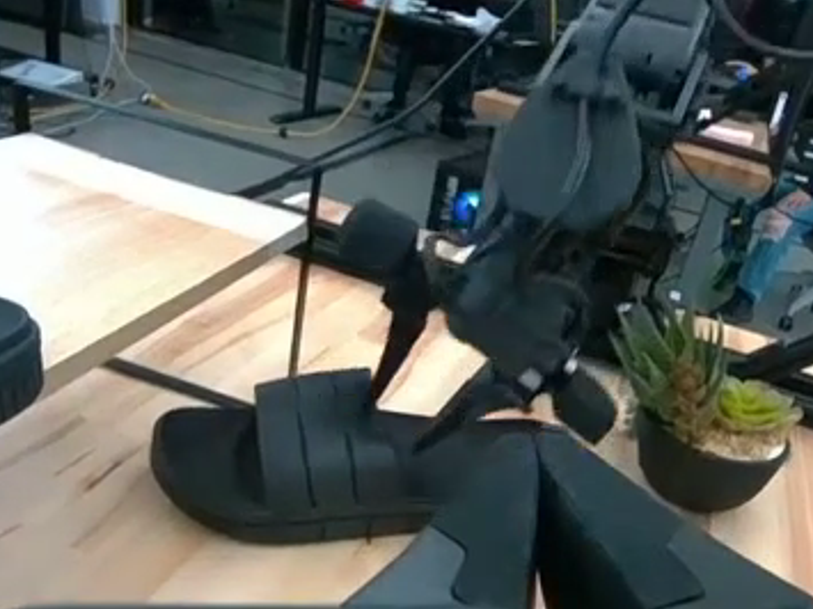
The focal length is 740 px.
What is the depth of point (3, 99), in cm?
367.7
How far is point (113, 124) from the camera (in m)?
3.885
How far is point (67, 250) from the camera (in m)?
0.346
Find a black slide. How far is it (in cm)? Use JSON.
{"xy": [291, 468], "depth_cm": 40.5}
